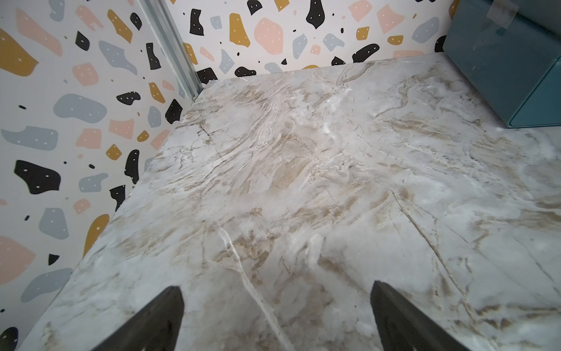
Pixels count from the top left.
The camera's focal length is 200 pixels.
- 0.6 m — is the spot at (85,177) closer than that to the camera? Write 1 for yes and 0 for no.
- 1
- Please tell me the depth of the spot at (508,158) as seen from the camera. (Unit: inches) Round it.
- Depth: 8 in.
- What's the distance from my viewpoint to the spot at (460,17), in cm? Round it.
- Roughly 29 cm from the viewpoint.
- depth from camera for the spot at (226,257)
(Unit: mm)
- The camera is 185 mm from the spot at (226,257).
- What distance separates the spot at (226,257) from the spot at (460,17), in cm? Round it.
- About 45 cm.
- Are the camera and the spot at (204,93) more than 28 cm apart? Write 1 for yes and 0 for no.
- 1
